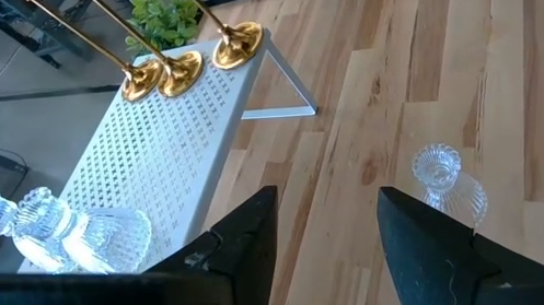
Tell me by how much pixel <6, 126> is farther from the camera than pixel <296, 176>. Give it in m. Return JSON.
Answer:
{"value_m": 3.204}
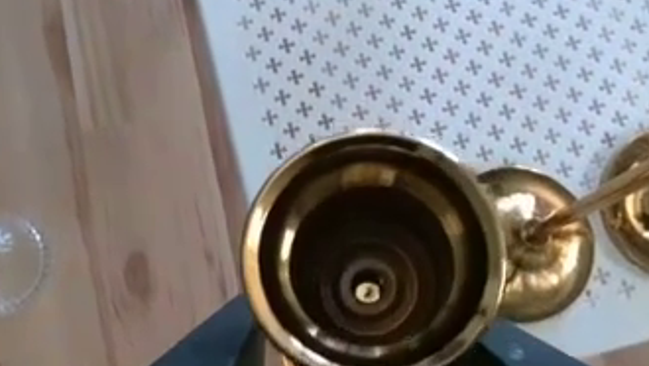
Tell me by how much pixel <71, 146> is farther from the camera than pixel <244, 109>. Give it in m. Return JSON.
Answer:
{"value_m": 0.154}
